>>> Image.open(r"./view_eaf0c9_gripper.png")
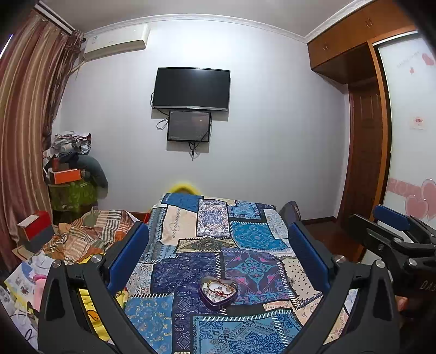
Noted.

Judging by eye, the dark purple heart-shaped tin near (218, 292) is 1.1 feet from the camera.
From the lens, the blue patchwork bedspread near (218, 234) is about 2.5 feet away.
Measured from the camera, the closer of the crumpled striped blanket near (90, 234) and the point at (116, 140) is the crumpled striped blanket near (90, 234).
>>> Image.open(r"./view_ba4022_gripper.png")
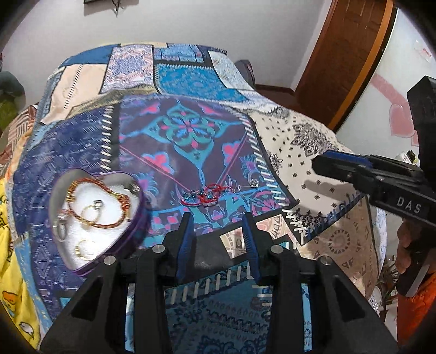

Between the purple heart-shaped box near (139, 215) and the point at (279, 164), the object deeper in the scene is the point at (279, 164).
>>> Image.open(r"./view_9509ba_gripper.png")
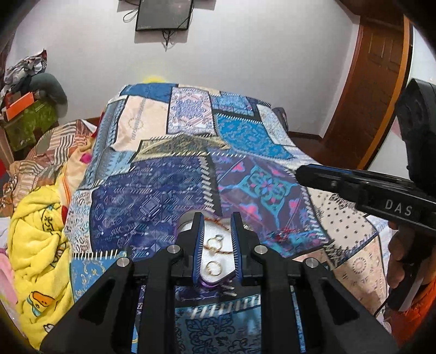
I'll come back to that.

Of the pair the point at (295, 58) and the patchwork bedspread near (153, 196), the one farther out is the point at (295, 58).
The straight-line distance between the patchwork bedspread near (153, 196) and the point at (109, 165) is 0.5 feet.
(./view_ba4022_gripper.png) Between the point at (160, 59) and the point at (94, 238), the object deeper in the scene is the point at (160, 59).
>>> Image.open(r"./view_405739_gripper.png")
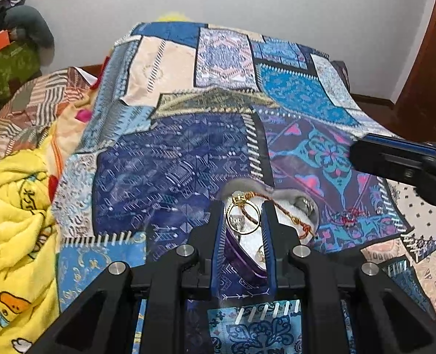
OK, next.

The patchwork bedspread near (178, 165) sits 0.8 feet from the camera.
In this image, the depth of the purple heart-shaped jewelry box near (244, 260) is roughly 0.6 feet.
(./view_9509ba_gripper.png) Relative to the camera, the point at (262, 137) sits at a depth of 2.0 feet.
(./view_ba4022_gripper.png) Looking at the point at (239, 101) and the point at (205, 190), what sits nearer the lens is the point at (205, 190).
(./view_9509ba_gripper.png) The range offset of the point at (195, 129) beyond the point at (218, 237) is 1.1 feet.
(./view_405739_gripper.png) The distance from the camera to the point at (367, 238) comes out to 0.7 feet.
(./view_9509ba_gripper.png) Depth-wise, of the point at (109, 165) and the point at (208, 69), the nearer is the point at (109, 165).
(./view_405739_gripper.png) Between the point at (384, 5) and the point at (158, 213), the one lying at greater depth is the point at (384, 5).
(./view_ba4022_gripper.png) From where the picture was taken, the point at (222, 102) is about 1.2 feet away.
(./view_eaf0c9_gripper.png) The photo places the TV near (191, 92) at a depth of 4.7 feet.
